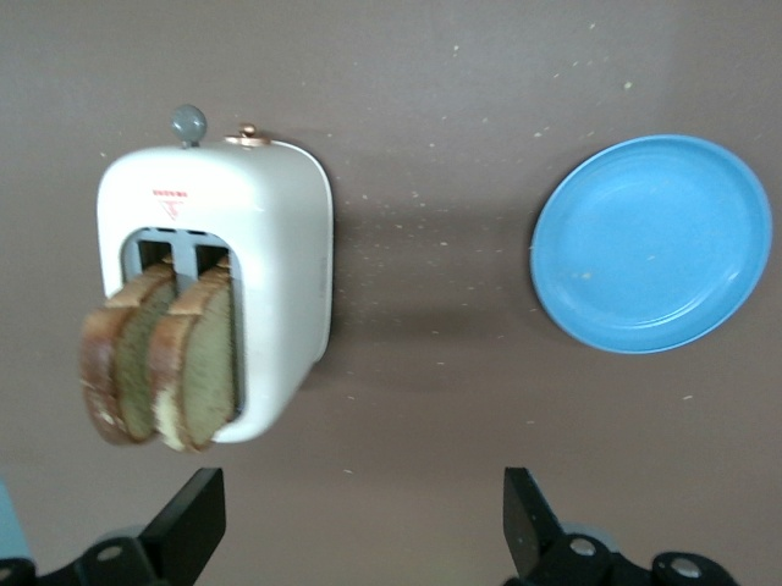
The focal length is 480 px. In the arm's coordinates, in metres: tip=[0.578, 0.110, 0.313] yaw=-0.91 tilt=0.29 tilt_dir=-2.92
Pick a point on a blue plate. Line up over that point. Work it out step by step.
Blue plate: pixel (653, 237)
Going straight down, the gripper lands at: (425, 247)
Gap right in the image ≈ 0.208 m
Gap up in the image ≈ 0.014 m
Image right, in the arm's axes = (cos(yaw), sin(yaw)) = (cos(-0.91), sin(-0.91)) = (0.614, -0.790)
Image up, in the arm's axes = (-sin(yaw), cos(yaw)) = (0.790, 0.614)
Move = gap right × image right + gap up × image up = 0.208 × (0.614, -0.790) + 0.014 × (0.790, 0.614) = (0.139, -0.156) m
New position = tip + move = (0.578, 0.110) + (0.139, -0.156) = (0.717, -0.046) m
Distance to move = √(0.139² + (-0.156)²) = 0.209 m
Lined up to begin with (within 0.02 m)? 0.209 ≥ 0.02, so no
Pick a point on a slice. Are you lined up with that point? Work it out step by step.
Slice: pixel (117, 330)
Going straight down, the gripper lands at: (425, 247)
Gap right in the image ≈ -0.165 m
Gap up in the image ≈ 0.006 m (as if seen from straight overhead; perspective puts the point's pixel below the landing spot)
Image right, in the arm's axes = (cos(yaw), sin(yaw)) = (cos(-0.91), sin(-0.91)) = (0.614, -0.790)
Image up, in the arm's axes = (-sin(yaw), cos(yaw)) = (0.790, 0.614)
Move = gap right × image right + gap up × image up = -0.165 × (0.614, -0.790) + 0.006 × (0.790, 0.614) = (-0.097, 0.134) m
New position = tip + move = (0.578, 0.110) + (-0.097, 0.134) = (0.481, 0.244) m
Distance to move = √((-0.097)² + 0.134²) = 0.165 m
Lined up (within 0.02 m)? 0.165 ≥ 0.02, so no
